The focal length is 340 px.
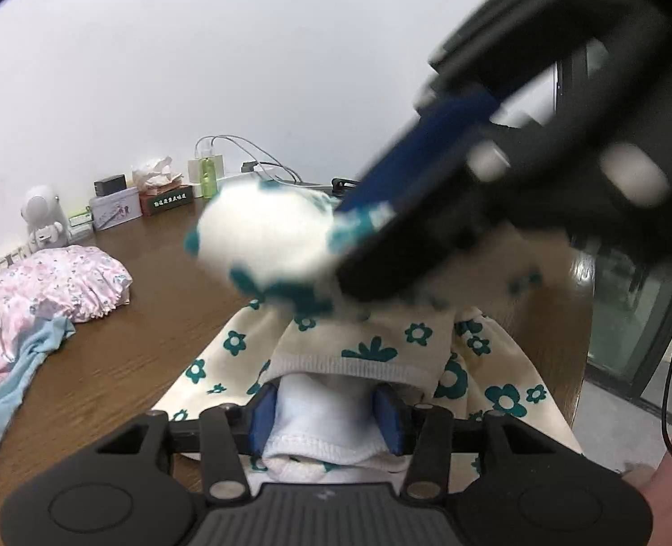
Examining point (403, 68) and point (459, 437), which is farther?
point (403, 68)

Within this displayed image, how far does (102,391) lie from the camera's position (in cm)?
17.3

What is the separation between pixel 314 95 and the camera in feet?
2.870

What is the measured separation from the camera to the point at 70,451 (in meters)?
0.125

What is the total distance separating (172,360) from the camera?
204 millimetres

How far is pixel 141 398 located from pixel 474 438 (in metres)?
0.186

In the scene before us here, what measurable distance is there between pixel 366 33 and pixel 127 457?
123.5cm

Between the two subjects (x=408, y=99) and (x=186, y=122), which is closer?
(x=186, y=122)

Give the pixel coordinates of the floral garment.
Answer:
[372, 348]

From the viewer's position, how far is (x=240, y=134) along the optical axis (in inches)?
29.93

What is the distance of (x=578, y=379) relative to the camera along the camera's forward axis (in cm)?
18.1

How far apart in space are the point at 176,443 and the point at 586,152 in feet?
0.392

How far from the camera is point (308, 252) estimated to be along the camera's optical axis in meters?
0.089

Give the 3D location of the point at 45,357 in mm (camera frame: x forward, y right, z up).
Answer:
(193, -242, -62)

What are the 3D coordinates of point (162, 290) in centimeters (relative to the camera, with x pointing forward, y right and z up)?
(29.7, -17.0, -1.5)

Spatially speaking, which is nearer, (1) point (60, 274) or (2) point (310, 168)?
(1) point (60, 274)

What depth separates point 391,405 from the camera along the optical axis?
0.104 m

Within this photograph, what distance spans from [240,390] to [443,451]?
4.86 inches
